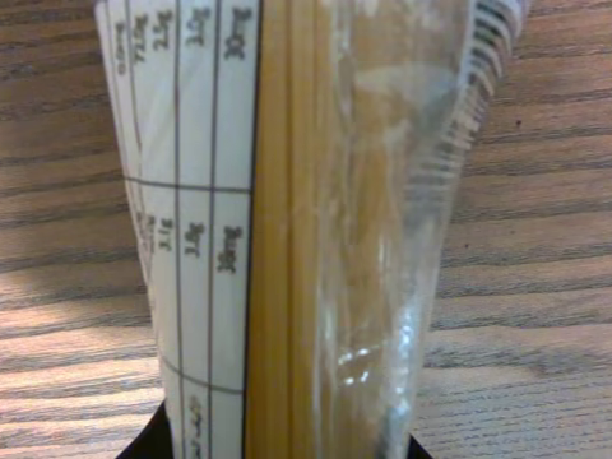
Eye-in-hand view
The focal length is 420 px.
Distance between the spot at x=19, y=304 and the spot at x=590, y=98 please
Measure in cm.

16.2

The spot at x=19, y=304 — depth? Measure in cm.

10.8

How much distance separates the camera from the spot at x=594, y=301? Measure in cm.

12.6

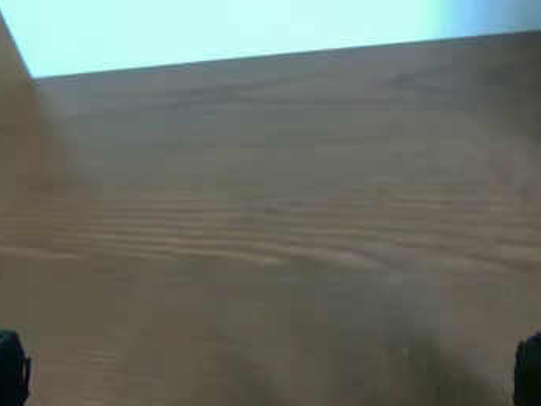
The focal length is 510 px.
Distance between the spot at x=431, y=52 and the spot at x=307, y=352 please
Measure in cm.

40.0

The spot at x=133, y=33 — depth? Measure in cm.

65.5

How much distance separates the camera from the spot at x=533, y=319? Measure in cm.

27.9

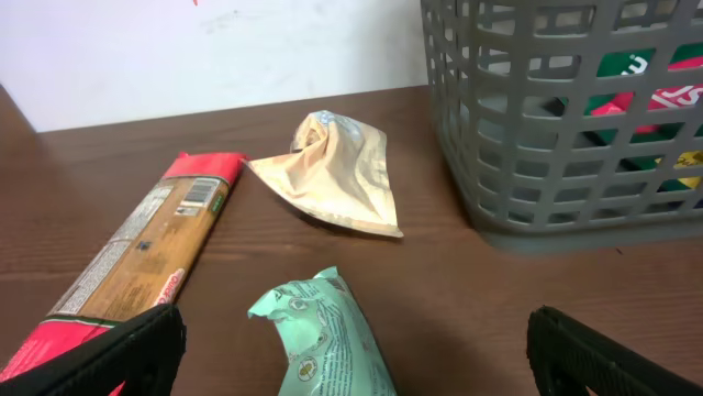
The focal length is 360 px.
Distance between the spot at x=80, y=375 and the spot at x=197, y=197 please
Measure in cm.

33.3

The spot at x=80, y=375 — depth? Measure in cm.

6.3

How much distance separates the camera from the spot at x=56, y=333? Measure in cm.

25.2

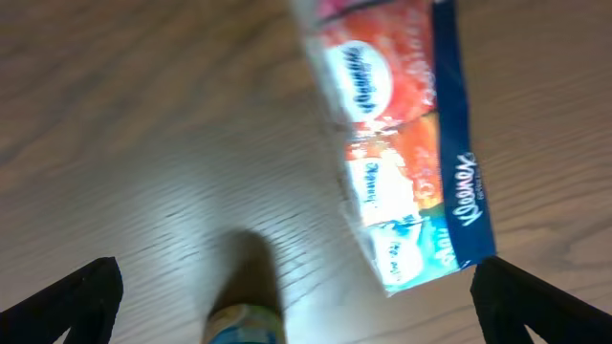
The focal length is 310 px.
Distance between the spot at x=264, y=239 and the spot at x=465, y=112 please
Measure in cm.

15.6

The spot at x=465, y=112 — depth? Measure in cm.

15.1

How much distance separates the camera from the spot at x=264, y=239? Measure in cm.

23.0

